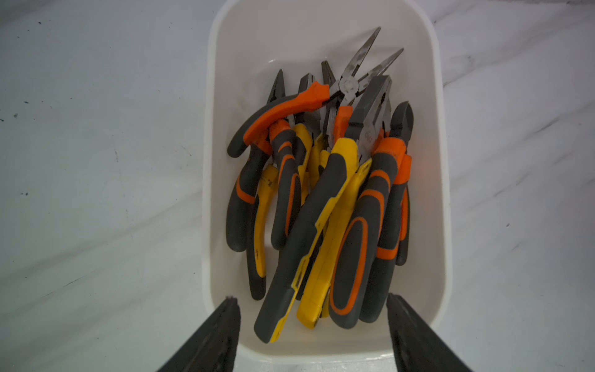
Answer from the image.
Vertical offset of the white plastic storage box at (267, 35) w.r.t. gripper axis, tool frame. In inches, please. up by 4.6
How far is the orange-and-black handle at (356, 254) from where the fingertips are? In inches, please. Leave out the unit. 1.7
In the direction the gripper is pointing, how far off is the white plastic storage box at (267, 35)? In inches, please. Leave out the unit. 6.2
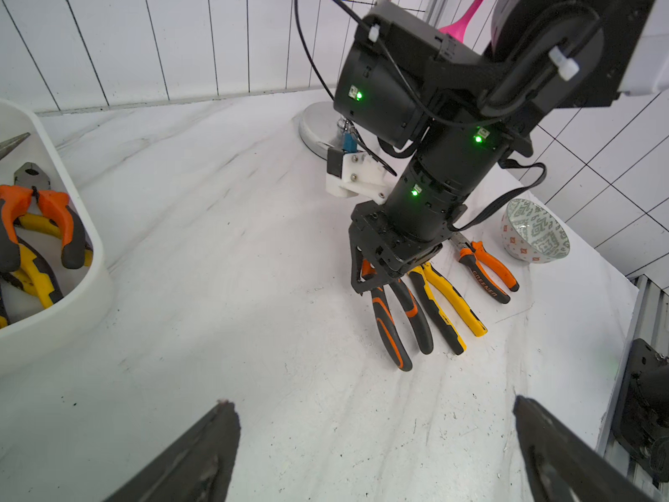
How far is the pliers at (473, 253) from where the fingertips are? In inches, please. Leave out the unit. 14.7
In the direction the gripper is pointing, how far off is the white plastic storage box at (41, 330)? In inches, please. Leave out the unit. 3.3
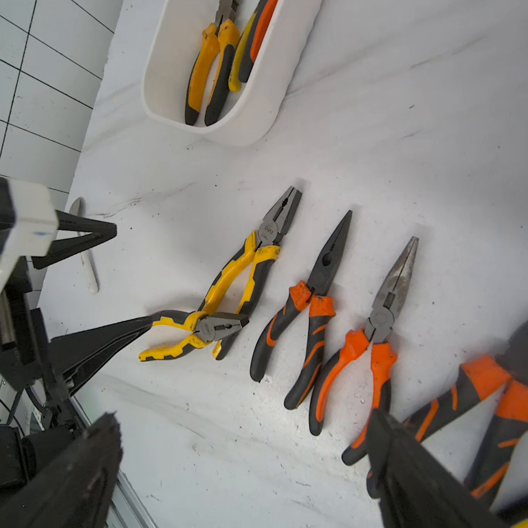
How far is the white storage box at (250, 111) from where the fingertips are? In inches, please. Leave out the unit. 9.6
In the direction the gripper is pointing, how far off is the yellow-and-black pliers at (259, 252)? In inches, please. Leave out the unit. 7.7
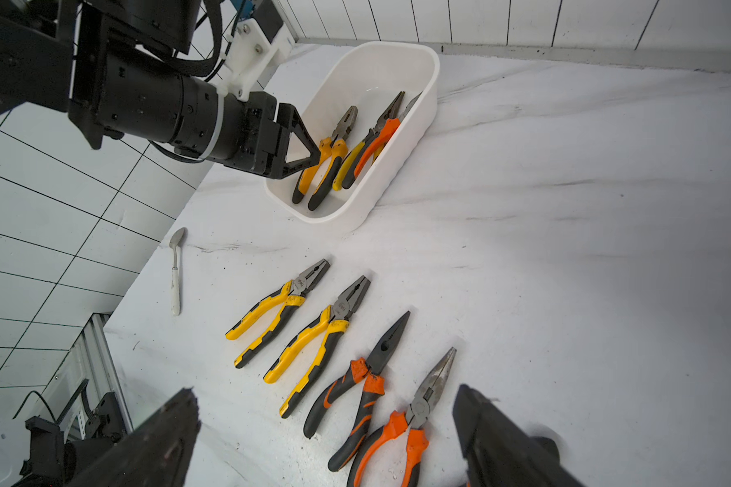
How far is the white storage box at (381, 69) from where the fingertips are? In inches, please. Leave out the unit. 17.1
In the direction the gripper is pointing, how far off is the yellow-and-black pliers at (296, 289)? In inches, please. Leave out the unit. 9.4
